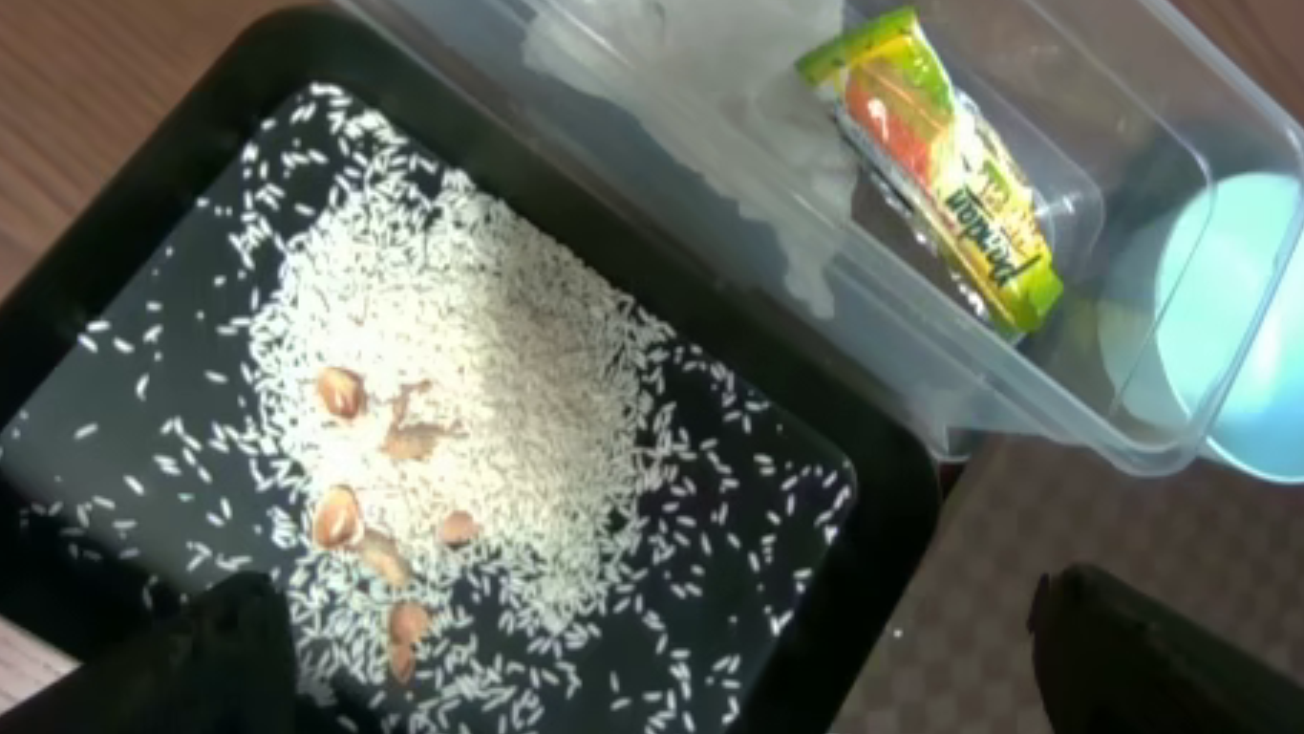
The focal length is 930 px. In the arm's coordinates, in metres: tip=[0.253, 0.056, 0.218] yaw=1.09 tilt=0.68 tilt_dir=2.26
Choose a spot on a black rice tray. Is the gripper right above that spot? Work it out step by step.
Black rice tray: at (634, 546)
Where the gripper would land: (449, 492)
Offset right in the picture: about 0.064 m
Offset up in the picture: about -0.019 m
Picture right, in the arm's axes = (cos(yaw), sin(yaw)) = (cos(1.09), sin(1.09)) = (0.462, 0.887)
Picture up, in the arm's axes = (-sin(yaw), cos(yaw)) = (-0.887, 0.462)
Move = offset right * picture right + offset up * picture up = 0.064 * (0.462, 0.887) + (-0.019) * (-0.887, 0.462) = (0.046, 0.048) m
New position = tip + move = (0.253, 0.056) + (0.046, 0.048) = (0.299, 0.104) m
Length of the move = sqrt(0.046^2 + 0.048^2) = 0.066 m
Lined up (within 0.02 m)? 0.066 >= 0.02, so no
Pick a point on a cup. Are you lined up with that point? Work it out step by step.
Cup: at (1296, 425)
Where the gripper would land: (449, 492)
Offset right in the picture: about 0.331 m
Offset up in the picture: about 0.026 m
Picture right, in the arm's axes = (cos(yaw), sin(yaw)) = (cos(1.09), sin(1.09)) = (0.462, 0.887)
Picture up, in the arm's axes = (-sin(yaw), cos(yaw)) = (-0.887, 0.462)
Move = offset right * picture right + offset up * picture up = 0.331 * (0.462, 0.887) + 0.026 * (-0.887, 0.462) = (0.130, 0.306) m
New position = tip + move = (0.253, 0.056) + (0.130, 0.306) = (0.383, 0.362) m
Length of the move = sqrt(0.130^2 + 0.306^2) = 0.332 m
Lined up (within 0.02 m)? 0.332 >= 0.02, so no
